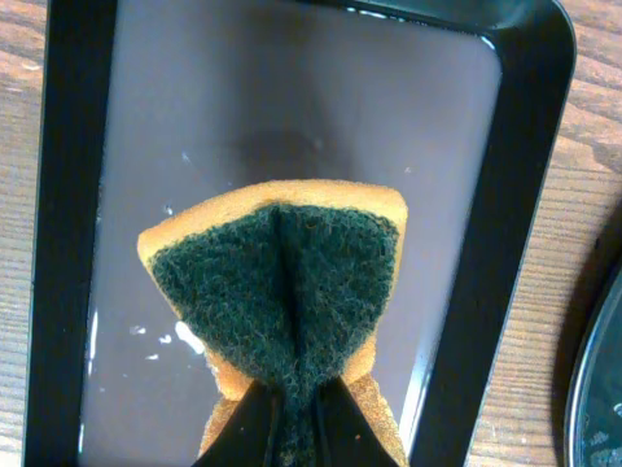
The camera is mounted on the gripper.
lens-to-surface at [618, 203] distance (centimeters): 21.7
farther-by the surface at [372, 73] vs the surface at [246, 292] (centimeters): 10.8
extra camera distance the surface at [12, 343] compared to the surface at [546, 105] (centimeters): 3.0
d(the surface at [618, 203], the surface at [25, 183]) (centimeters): 28.8
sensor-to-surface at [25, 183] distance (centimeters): 18.6
